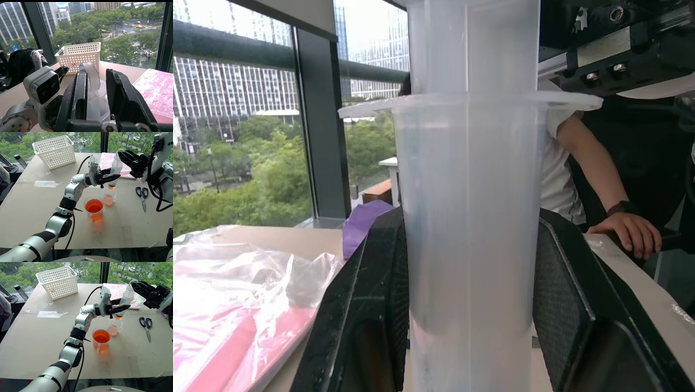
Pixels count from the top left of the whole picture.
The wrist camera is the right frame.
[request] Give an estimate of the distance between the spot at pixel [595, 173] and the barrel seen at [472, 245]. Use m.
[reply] 0.846 m
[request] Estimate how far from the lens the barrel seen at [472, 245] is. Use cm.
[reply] 7.4 cm
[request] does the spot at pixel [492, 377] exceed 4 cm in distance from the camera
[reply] Yes
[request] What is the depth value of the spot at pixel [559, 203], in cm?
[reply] 89.0 cm
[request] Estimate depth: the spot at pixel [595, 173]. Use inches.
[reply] 32.1 in
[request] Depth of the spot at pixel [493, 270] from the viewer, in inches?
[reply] 3.0 in
